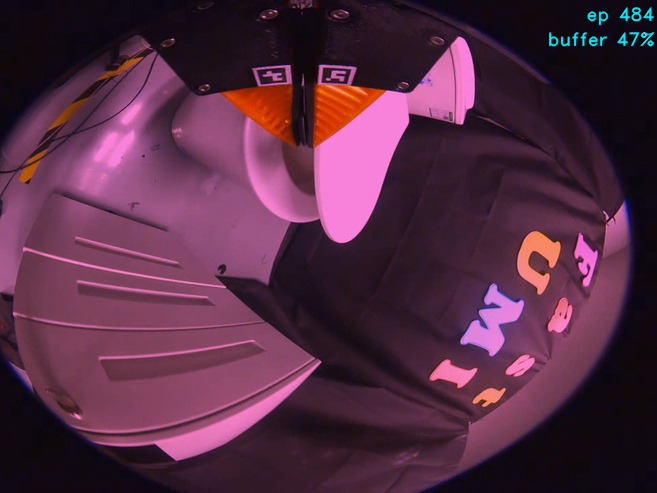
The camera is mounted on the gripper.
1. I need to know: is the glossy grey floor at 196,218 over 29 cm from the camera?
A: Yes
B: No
A
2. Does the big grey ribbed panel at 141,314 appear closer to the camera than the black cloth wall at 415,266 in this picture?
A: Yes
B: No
A
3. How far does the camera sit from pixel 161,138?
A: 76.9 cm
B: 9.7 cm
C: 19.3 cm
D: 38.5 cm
D
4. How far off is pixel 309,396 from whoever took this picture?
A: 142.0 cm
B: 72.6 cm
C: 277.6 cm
B
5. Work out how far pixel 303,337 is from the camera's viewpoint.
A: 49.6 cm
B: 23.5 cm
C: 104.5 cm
C
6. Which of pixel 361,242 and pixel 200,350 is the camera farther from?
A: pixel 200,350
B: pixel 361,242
B
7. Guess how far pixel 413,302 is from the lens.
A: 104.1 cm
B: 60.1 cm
A
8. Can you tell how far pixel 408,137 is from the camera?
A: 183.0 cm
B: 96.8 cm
B
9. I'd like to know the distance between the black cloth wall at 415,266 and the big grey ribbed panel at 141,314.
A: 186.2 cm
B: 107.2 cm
B
